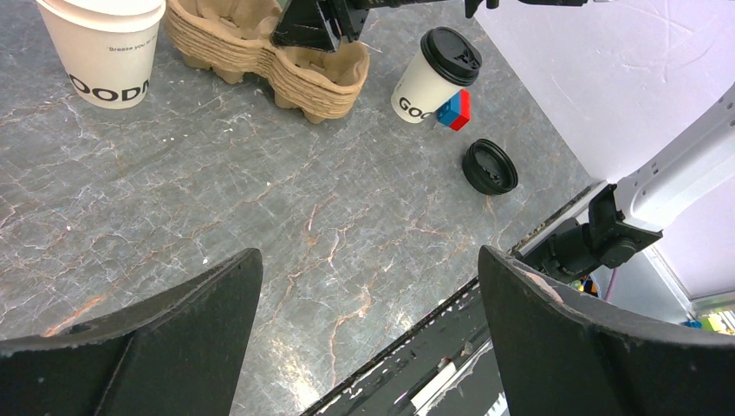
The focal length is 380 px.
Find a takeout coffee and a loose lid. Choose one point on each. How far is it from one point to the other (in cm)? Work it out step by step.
Takeout coffee: pixel (433, 74), depth ≈ 47.6 cm
Loose lid: pixel (490, 166), depth ≈ 58.2 cm
Difference across the image ≈ 14.9 cm
Depth difference = 58.2 - 47.6 = 10.6 cm
Total distance = √(difference across the image² + depth difference²) = √(14.9² + 10.6²) = 18.3 cm
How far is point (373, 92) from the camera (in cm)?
55.3
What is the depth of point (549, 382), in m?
0.090
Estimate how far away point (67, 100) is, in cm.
34.3
